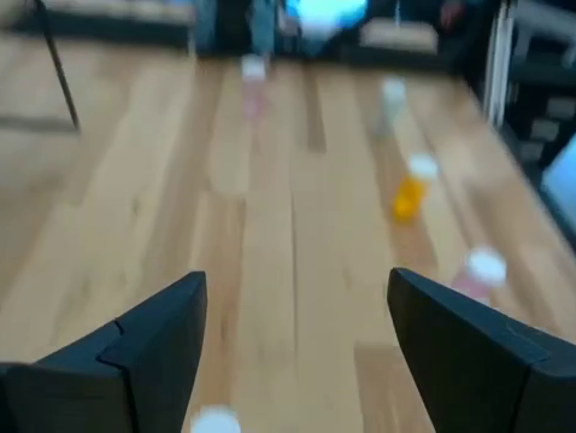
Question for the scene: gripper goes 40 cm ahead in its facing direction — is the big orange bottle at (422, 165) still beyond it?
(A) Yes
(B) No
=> B
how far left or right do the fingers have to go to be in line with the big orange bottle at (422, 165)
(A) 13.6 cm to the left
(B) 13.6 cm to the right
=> B
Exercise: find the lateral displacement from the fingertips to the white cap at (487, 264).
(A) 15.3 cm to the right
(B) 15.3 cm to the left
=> A
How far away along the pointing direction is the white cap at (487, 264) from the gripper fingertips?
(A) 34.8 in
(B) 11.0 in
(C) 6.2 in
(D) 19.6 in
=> C
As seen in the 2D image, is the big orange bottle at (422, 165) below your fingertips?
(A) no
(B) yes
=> A
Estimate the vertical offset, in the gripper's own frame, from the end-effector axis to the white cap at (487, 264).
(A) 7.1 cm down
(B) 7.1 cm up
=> A
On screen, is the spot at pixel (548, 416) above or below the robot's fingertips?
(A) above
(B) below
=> B
